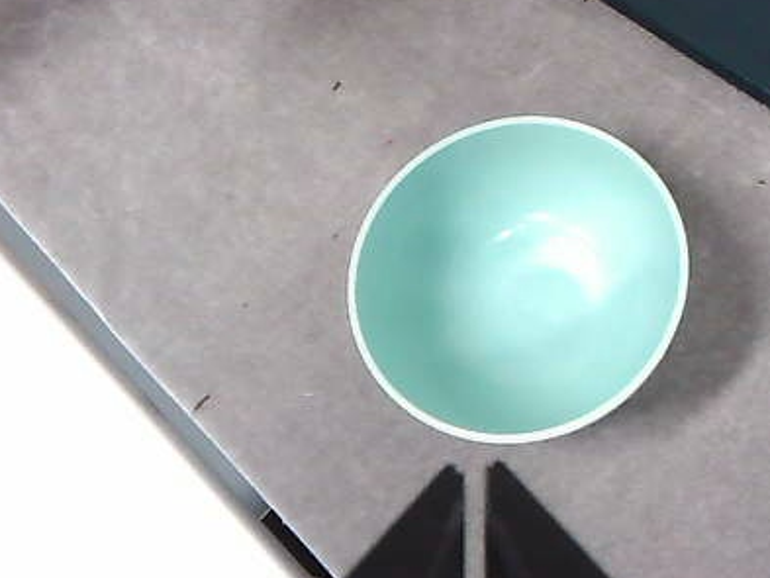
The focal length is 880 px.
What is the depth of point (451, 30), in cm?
41.2
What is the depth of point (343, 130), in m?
0.408
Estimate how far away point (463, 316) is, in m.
0.353
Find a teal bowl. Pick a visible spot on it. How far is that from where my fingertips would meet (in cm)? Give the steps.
Where the fingertips would meet: at (477, 493), depth ≈ 12.3 cm
Teal bowl: at (522, 259), depth ≈ 35.8 cm
Ahead = object depth - fingertip depth = 35.8 - 12.3 = 23.5 cm
Right of the fingertips ≈ 2.0 cm
Down from the fingertips ≈ -3.8 cm
Straight-line distance = sqrt(ahead^2 + right^2 + down^2) = sqrt(23.5^2 + 2.0^2 + (-3.8)^2) = 23.9 cm
